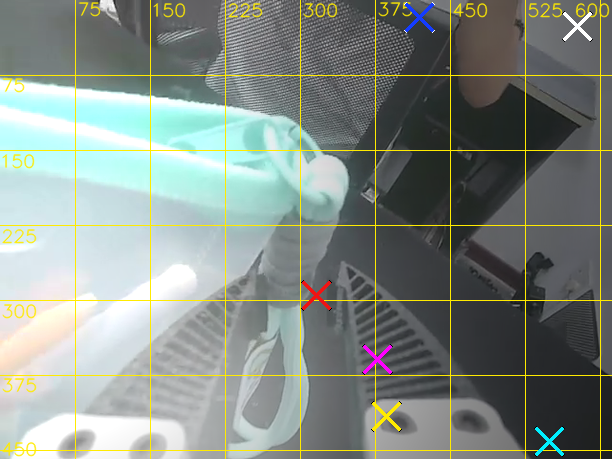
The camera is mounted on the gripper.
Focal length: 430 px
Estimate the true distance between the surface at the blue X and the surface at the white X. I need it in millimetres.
The surface at the white X lies at a distance from the surface at the blue X of about 1168 mm.

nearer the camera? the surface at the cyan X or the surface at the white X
Between the surface at the cyan X and the surface at the white X, the one closer to the camera is the surface at the cyan X.

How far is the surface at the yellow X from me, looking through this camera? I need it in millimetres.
Along the camera's viewing axis, the surface at the yellow X is 78 mm out.

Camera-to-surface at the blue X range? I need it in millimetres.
The surface at the blue X sits 450 mm from the camera.

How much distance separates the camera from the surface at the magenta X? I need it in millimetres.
The distance between the camera and the surface at the magenta X comes out to 98 mm.

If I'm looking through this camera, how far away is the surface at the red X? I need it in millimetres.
The estimated depth of the surface at the red X from the camera is 357 mm.

